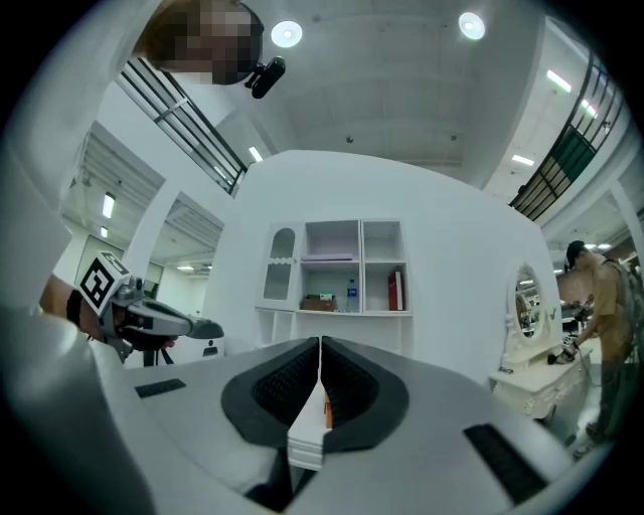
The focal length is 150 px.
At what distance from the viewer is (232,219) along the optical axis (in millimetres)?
1881

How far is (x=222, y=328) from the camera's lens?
1287mm

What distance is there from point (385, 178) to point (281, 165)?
1.613 meters

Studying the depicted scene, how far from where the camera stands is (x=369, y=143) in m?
3.884

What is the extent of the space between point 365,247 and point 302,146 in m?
4.725

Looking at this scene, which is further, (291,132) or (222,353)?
(291,132)

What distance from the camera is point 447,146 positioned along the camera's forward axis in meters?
3.295

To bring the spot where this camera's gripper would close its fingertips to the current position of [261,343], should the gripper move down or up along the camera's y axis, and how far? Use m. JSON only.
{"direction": "down", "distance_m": 0.534}

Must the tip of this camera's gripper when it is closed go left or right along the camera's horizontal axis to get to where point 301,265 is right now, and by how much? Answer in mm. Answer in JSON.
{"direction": "left", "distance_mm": 150}

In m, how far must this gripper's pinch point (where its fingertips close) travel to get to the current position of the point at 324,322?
1.092

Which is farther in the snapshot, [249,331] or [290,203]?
[290,203]

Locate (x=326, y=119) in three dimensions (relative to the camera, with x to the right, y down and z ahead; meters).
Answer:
(0.057, -3.966, 3.380)

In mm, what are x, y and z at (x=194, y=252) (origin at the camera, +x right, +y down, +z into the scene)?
(-3388, -164, 3246)

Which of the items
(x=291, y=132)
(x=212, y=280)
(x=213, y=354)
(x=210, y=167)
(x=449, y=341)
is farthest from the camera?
(x=291, y=132)

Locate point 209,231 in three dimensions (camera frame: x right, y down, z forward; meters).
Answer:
(-2.077, -0.497, 2.341)

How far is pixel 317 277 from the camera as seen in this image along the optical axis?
1.216m

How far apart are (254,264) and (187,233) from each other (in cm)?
230.3

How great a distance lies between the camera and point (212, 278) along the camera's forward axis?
158.6 centimetres

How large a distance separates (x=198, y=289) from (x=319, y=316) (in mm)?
4713

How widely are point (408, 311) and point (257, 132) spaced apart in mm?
4855

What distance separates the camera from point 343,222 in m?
1.089

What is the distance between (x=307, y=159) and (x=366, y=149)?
3.280 m

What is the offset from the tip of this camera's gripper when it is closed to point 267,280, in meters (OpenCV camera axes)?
(-0.388, 0.091, 0.895)

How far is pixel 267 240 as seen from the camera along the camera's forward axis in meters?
1.118

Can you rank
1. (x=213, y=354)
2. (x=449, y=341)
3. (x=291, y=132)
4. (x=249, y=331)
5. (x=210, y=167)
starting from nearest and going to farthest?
(x=449, y=341) → (x=213, y=354) → (x=249, y=331) → (x=210, y=167) → (x=291, y=132)

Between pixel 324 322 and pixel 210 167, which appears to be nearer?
pixel 324 322

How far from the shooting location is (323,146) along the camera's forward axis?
163.77 inches
